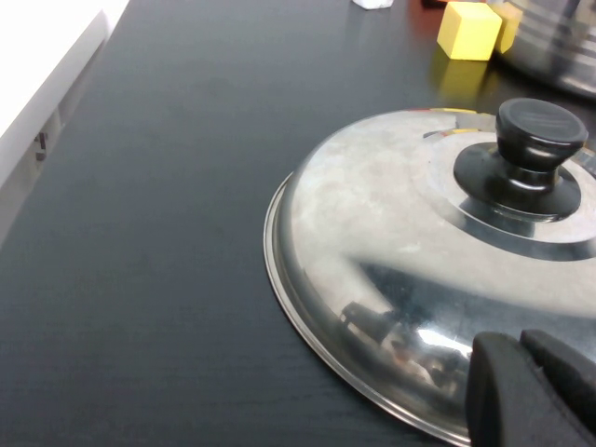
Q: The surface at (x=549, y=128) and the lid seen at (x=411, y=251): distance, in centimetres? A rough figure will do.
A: Roughly 8 cm.
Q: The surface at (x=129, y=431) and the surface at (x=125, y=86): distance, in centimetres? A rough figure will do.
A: Roughly 25 cm.
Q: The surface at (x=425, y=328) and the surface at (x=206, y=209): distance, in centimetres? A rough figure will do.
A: Roughly 13 cm.
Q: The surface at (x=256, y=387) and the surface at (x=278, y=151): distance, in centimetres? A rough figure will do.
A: Roughly 17 cm.
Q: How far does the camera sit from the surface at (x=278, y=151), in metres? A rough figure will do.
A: Roughly 0.33 m.
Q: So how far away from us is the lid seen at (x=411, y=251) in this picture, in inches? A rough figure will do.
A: Roughly 8 in.
